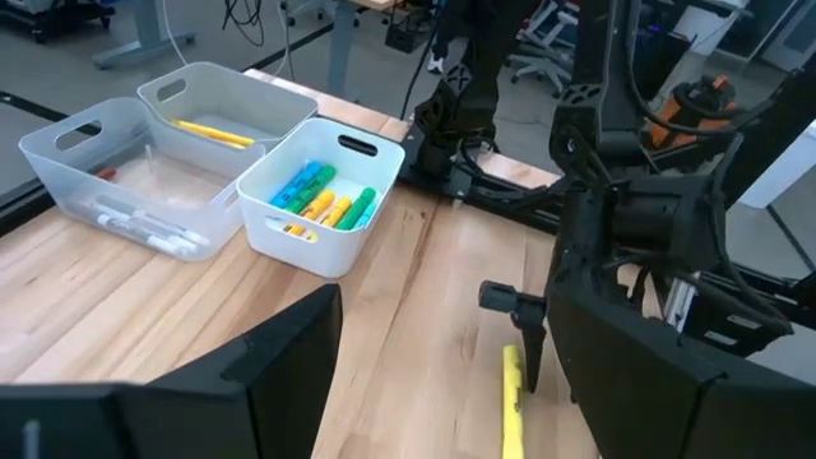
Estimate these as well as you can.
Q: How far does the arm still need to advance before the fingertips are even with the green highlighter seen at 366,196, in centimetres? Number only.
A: 43.3
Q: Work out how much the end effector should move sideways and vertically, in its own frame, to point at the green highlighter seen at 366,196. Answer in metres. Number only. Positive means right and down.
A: -0.071, 0.086
